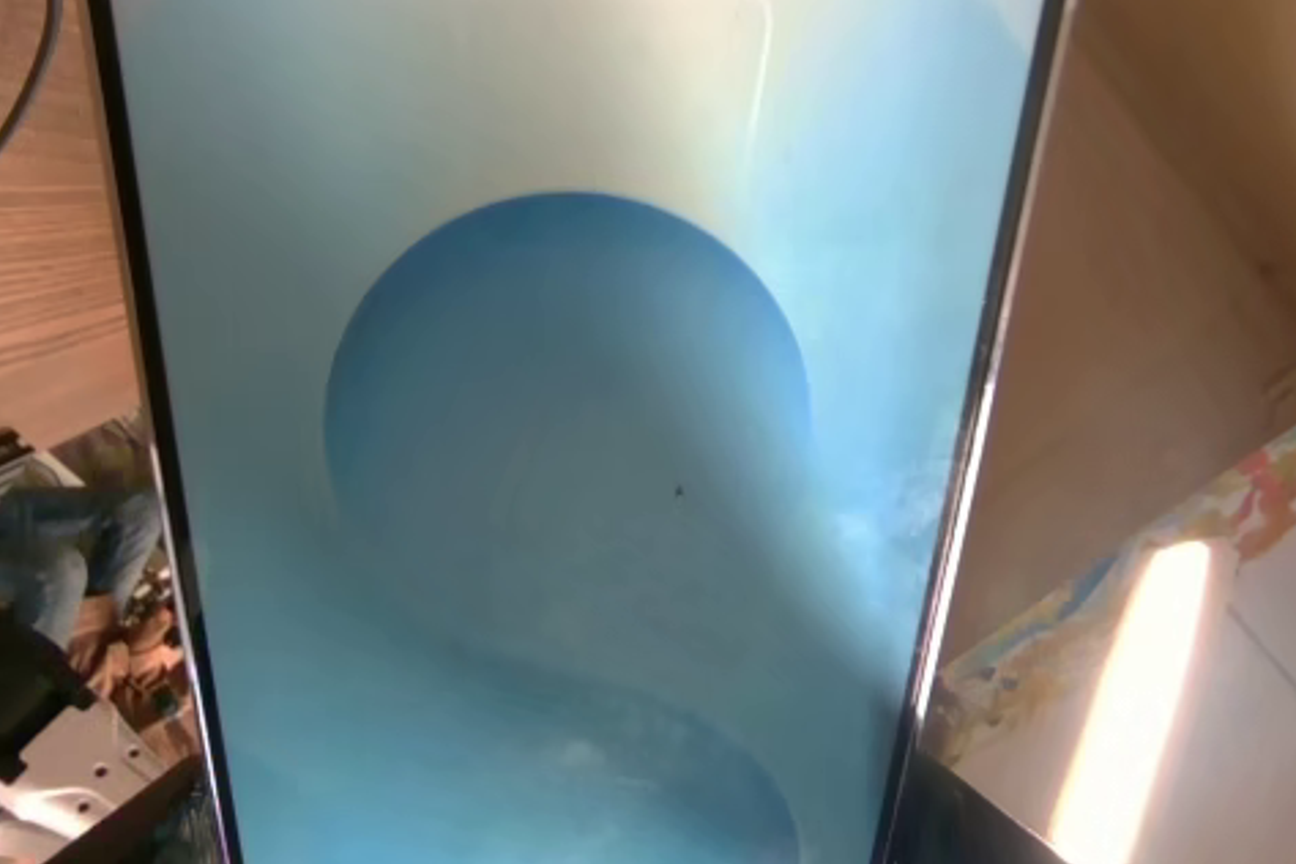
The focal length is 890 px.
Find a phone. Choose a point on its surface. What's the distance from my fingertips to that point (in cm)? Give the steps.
Where the fingertips would meet: pixel (553, 797), depth ≈ 9.5 cm
Phone: pixel (570, 239), depth ≈ 7.0 cm
Forward = object depth - fingertip depth = 7.0 - 9.5 = -2.5 cm
Right of the fingertips ≈ 0.2 cm
Down from the fingertips ≈ -5.3 cm
Distance = √(forward² + right² + down²) = √((-2.5)² + 0.2² + (-5.3)²) = 5.9 cm
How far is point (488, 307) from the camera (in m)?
0.072
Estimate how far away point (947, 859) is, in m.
0.073
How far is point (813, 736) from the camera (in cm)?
8.5
